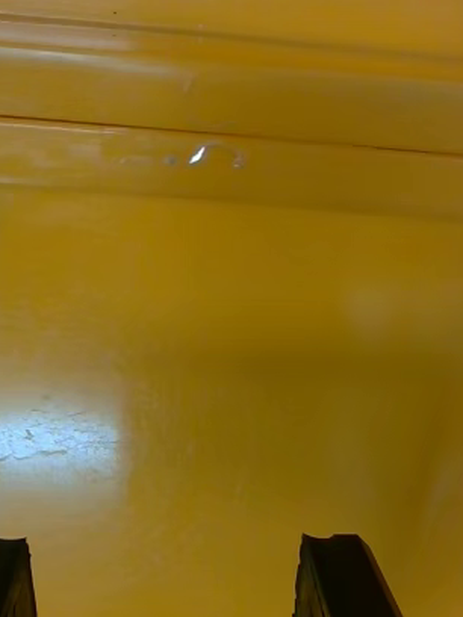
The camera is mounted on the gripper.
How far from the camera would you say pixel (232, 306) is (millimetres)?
Around 215 mm.

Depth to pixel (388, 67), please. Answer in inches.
Pixel (388, 67) sits about 7.0 in away.

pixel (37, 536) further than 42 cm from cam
No.

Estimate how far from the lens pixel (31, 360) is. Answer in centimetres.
21.6 cm, roughly.

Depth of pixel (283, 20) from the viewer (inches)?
I'd say 6.9 in.

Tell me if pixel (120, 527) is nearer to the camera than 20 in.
Yes.

